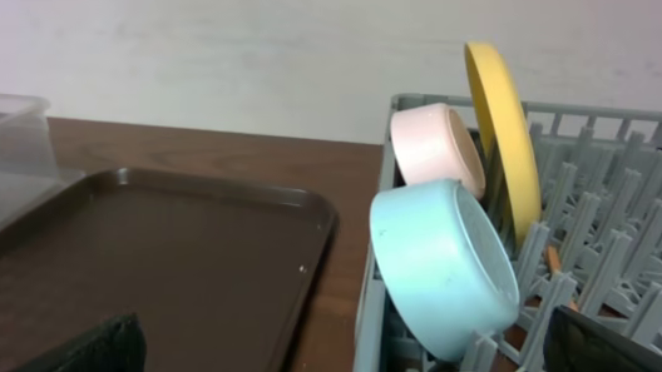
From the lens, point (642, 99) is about 529mm away.
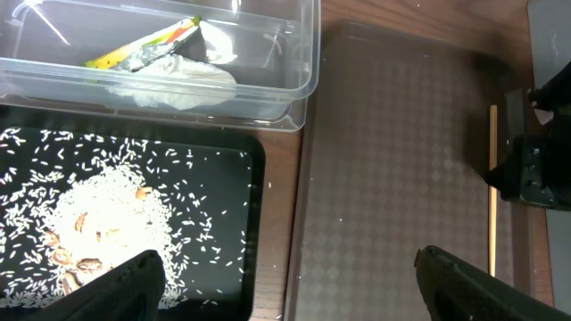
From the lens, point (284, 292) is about 304mm away.
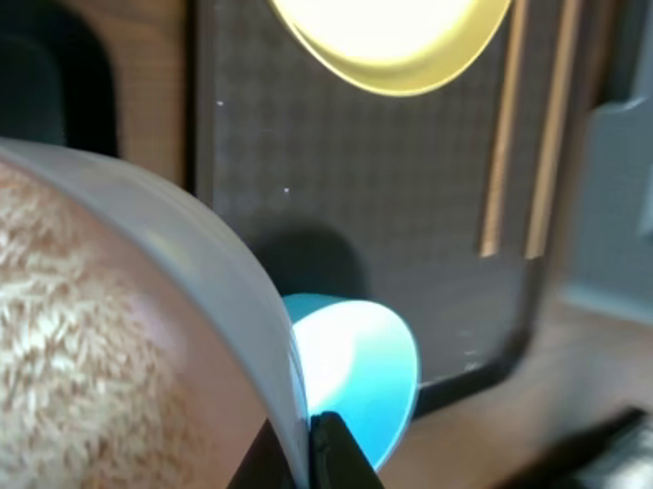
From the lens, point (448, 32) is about 310mm away.
